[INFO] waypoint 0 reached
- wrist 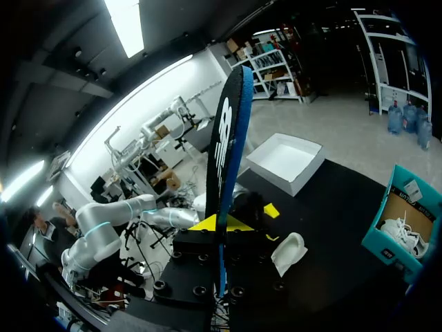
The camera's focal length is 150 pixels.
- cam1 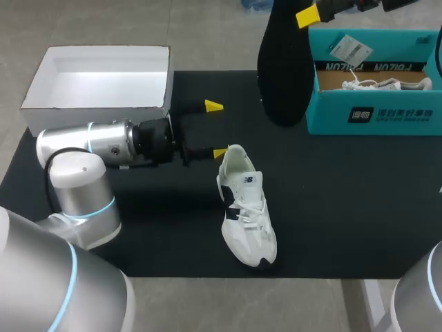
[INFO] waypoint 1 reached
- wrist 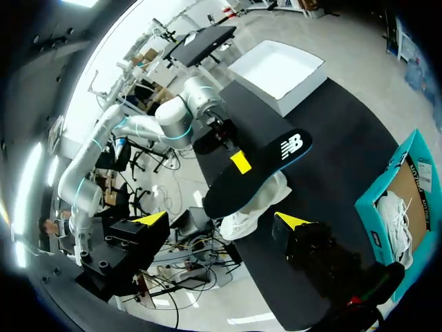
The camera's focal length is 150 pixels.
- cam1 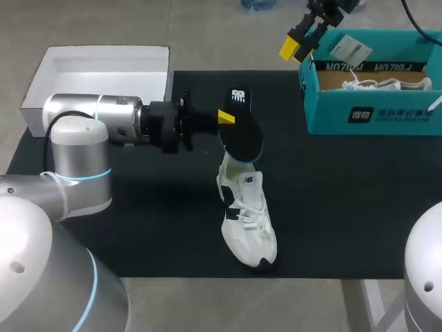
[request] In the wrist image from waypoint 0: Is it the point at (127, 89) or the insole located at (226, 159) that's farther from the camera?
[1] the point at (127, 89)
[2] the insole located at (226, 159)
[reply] 1
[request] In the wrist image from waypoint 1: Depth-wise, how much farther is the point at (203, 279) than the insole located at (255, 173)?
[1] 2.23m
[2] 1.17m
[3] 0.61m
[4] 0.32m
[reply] 3
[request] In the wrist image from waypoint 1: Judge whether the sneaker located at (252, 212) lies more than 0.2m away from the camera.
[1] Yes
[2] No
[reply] 1
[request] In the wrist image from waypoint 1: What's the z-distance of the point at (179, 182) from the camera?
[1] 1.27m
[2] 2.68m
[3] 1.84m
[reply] 3
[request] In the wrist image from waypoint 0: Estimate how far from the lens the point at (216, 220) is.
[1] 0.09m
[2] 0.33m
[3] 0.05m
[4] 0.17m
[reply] 1
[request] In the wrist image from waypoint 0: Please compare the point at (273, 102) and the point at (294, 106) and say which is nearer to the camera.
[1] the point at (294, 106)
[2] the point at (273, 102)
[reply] 1
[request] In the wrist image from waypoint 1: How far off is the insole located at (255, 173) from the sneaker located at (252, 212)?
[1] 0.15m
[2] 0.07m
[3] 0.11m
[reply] 1
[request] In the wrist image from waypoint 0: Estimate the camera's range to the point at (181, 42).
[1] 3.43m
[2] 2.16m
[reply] 1
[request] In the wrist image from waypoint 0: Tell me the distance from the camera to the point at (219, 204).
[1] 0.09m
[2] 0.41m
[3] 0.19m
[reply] 1
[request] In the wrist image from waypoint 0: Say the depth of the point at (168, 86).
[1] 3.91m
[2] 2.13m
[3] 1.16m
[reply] 1
